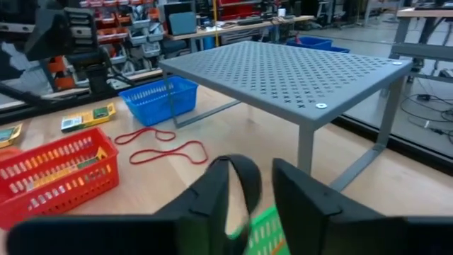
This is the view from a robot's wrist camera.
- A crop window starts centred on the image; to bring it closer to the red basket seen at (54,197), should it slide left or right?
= left
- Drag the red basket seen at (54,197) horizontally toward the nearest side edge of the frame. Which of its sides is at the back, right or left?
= right
